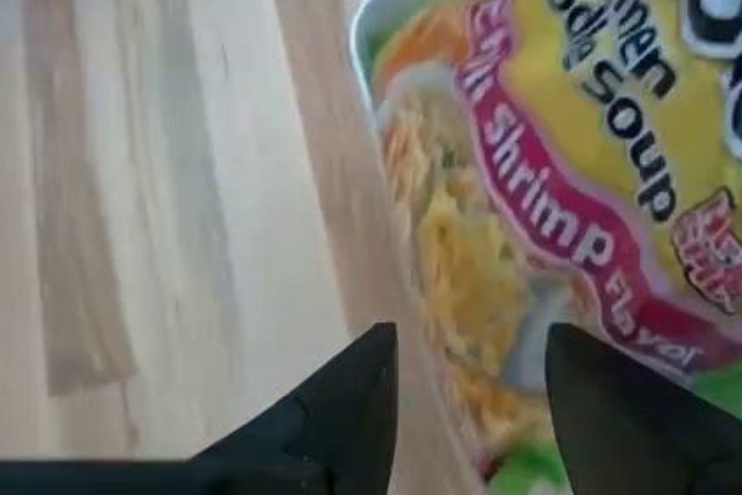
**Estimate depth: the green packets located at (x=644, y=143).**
approximately 9.7 centimetres

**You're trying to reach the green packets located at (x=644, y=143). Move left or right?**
right

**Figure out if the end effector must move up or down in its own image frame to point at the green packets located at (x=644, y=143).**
up

